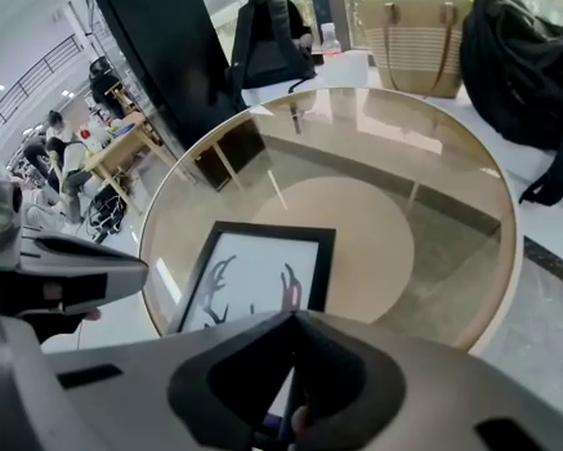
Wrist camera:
3D distance between the surface at (220, 141) and the surface at (311, 61) (cm) = 51.9
depth order the surface at (269, 98) vs the surface at (129, 210) - farther = surface at (129, 210)
range the surface at (168, 130) to the surface at (291, 40) (cm) = 62.9
deeper object, the surface at (220, 141) vs the surface at (308, 28) = surface at (308, 28)
the surface at (168, 130) camera distance (cm) = 74.2
the surface at (291, 40) camera range (cm) = 53.6
distance between the surface at (269, 98) and the surface at (129, 210) (cm) = 125.3
